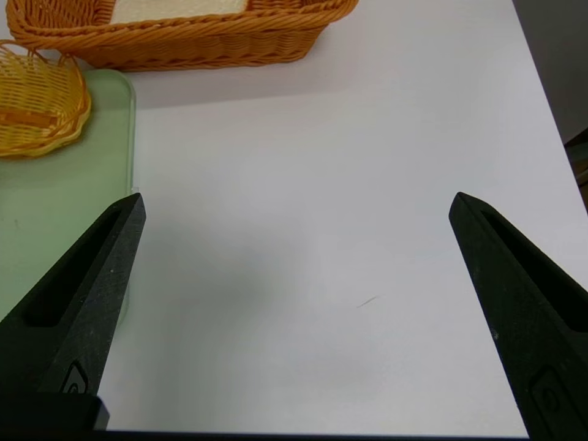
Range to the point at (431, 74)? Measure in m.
about 0.415 m
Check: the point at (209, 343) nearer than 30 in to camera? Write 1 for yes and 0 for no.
1
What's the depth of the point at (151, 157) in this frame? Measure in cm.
about 36.9 cm
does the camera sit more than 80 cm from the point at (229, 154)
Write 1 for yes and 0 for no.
0
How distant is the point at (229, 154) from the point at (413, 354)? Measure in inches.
about 9.3 in
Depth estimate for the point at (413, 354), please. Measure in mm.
about 321 mm
